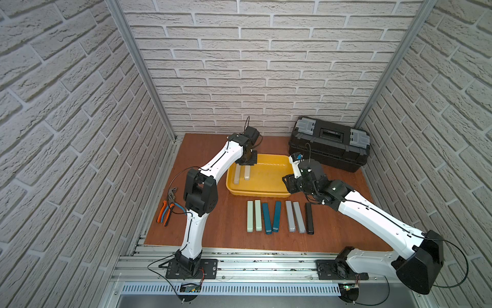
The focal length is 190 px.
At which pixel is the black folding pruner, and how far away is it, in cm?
(308, 206), 90.1 cm
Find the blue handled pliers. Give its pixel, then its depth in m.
(171, 195), 0.946 m
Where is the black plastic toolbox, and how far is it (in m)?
(330, 144), 0.976 m
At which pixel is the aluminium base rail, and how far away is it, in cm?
(147, 270), 67.5 cm
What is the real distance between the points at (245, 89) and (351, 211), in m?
0.784
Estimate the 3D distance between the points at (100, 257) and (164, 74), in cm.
83.5
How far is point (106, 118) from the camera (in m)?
0.689
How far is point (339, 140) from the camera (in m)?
0.979
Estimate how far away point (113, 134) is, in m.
0.722
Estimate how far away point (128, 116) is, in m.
0.814
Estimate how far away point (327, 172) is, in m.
1.078
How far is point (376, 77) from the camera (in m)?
0.953
